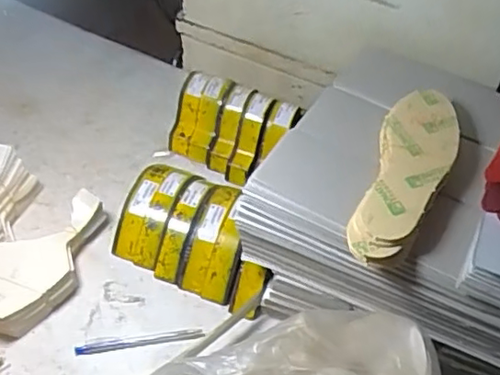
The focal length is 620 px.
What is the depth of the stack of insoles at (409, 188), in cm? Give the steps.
Opposite edges: (436, 90), (376, 265)
Real size ≈ 18.9 cm
Size in the image = √((436 − 376)² + (265 − 90)²) = 185 px
Depth = focal length × real size / size in the image = 620 × 18.9 / 185 = 63.3 cm
